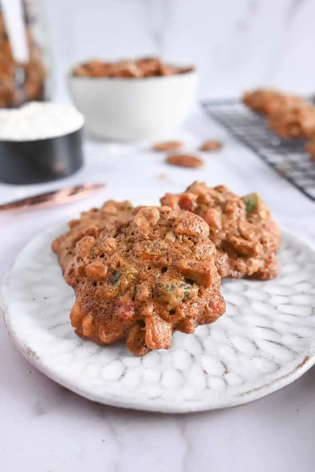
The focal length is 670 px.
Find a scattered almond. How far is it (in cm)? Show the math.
Location: (184, 160)
Edge pixels: (166, 158), (203, 163)
Apparent size = sqrt((203 - 166)^2 + (163 - 158)^2) = 37 px
Real size: about 2.6 cm
Depth = focal length * real size / apparent size = 670 * 2.6 / 37 = 47.1 cm
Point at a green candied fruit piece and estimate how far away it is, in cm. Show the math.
Location: (176, 292)
Edge pixels: (157, 294), (197, 289)
Apparent size = sqrt((197 - 157)^2 + (294 - 289)^2) = 40 px
Real size: about 1.8 cm
Depth = focal length * real size / apparent size = 670 * 1.8 / 40 = 30.1 cm
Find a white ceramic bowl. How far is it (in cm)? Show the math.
Location: (134, 104)
Edge pixels: (76, 106), (192, 102)
Apparent size = sqrt((192 - 76)^2 + (106 - 102)^2) = 116 px
Real size: about 8.5 cm
Depth = focal length * real size / apparent size = 670 * 8.5 / 116 = 49.1 cm
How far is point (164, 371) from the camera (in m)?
0.28
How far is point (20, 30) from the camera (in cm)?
47.5
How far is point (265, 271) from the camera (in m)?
0.32
